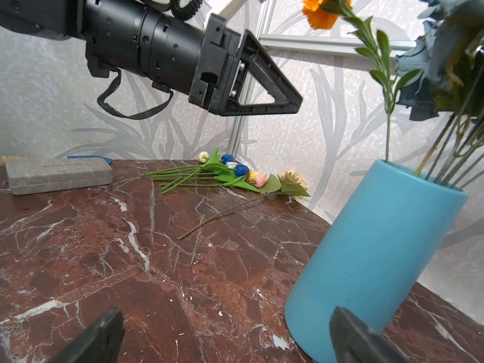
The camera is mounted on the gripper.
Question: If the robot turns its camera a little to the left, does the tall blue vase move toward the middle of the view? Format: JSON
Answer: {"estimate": "no"}

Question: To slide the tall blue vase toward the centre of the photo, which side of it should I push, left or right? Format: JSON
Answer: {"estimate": "right"}

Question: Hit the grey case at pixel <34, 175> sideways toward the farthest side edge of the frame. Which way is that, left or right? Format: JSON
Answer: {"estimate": "right"}

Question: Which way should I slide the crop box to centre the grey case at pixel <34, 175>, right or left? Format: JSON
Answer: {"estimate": "left"}

